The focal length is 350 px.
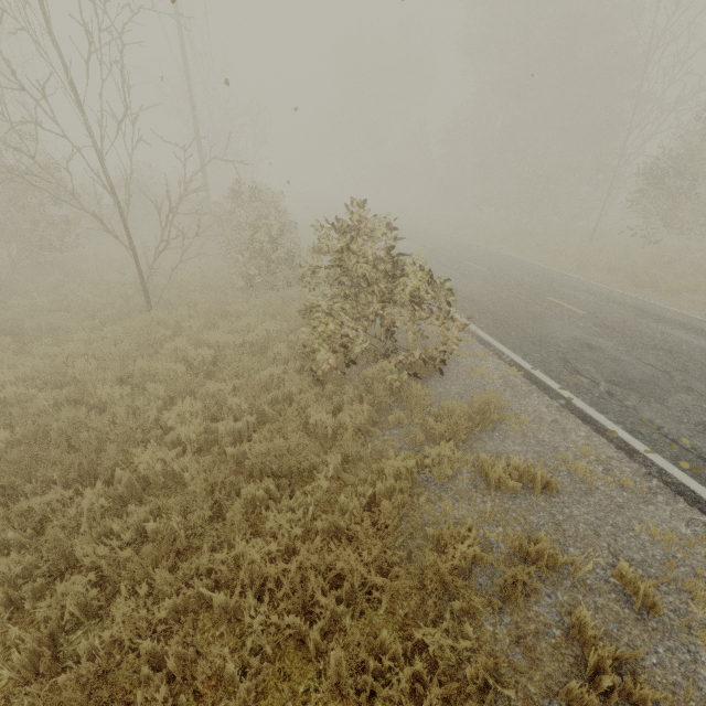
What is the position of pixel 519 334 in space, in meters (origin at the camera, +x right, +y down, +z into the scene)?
(4.21, -0.46, 8.95)

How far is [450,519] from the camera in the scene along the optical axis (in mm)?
4398

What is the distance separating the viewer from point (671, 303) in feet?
40.1

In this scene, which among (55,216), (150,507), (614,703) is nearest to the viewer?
(614,703)

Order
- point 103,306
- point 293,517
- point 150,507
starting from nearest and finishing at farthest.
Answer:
point 293,517
point 150,507
point 103,306

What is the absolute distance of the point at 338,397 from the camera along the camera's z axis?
6.50 m

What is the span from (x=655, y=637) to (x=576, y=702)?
1156 millimetres

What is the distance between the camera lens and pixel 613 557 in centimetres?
399

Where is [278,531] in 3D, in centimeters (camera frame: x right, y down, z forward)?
(-85, 203, 403)

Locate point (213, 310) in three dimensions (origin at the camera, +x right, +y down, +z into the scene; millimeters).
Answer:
(-3842, -1169, 9719)

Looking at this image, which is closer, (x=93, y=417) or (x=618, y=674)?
(x=618, y=674)

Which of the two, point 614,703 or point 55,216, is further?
point 55,216

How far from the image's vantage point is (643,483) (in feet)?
15.9

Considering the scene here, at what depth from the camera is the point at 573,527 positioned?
4.31m

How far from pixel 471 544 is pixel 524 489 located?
1.54 m

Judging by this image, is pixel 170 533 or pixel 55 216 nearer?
pixel 170 533

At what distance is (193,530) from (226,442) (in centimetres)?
142

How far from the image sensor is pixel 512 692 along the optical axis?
2848mm

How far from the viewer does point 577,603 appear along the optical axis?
140 inches

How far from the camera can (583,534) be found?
4234 millimetres

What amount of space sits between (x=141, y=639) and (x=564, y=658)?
3.88 meters
